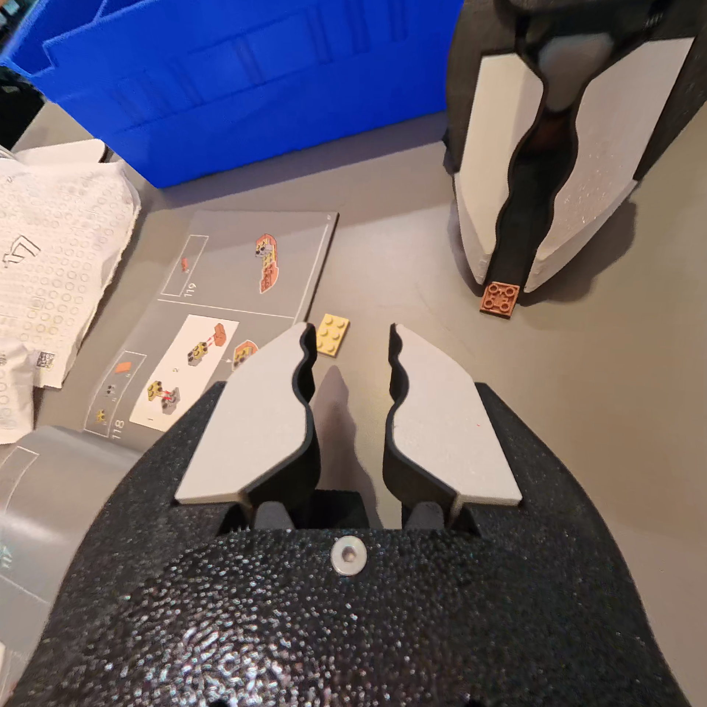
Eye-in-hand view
depth reading for point (441, 164)	20.9 cm
camera depth of point (377, 292)	18.4 cm
distance between point (685, 324) and point (85, 101)	37.4 cm
point (685, 324) depth	14.0 cm
